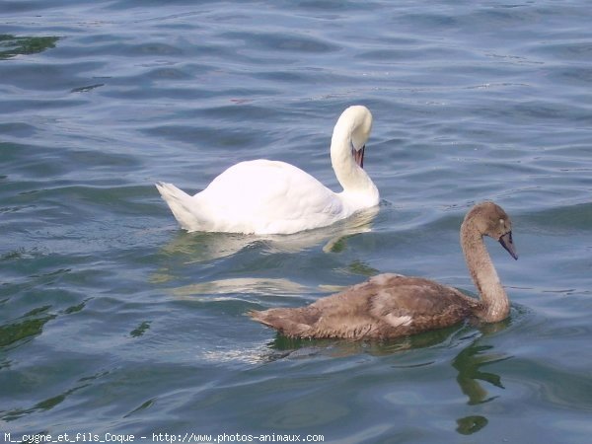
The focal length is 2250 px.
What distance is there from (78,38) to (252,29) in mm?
2489

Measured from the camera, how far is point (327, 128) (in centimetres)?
2429

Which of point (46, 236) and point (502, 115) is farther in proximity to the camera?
point (502, 115)

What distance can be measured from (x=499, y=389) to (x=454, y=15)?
20.4 metres

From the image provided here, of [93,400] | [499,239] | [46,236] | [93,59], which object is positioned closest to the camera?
[93,400]

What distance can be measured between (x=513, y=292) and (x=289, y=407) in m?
3.70

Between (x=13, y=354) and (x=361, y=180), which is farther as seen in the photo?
(x=361, y=180)

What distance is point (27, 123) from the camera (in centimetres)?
2405

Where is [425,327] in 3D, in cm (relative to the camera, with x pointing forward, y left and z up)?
(1379, -79, -64)

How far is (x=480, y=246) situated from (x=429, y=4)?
20042 millimetres

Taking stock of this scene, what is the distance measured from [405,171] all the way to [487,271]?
7398mm

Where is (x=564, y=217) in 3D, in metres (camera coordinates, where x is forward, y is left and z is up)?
(18.40, -2.20, 0.04)

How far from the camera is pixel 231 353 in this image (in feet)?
43.6

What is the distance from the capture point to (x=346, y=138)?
20.2 metres

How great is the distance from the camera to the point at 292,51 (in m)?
30.2

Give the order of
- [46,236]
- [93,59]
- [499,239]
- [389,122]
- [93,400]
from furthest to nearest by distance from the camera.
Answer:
[93,59]
[389,122]
[46,236]
[499,239]
[93,400]

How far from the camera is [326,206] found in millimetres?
19033

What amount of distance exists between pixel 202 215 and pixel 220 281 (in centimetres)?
187

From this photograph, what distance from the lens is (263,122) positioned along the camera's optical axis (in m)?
24.7

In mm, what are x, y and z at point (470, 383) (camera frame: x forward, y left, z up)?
(12629, -976, -904)

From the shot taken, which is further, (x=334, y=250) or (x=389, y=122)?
(x=389, y=122)

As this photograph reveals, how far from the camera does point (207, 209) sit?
58.4ft

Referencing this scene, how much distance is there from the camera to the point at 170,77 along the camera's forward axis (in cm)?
2856
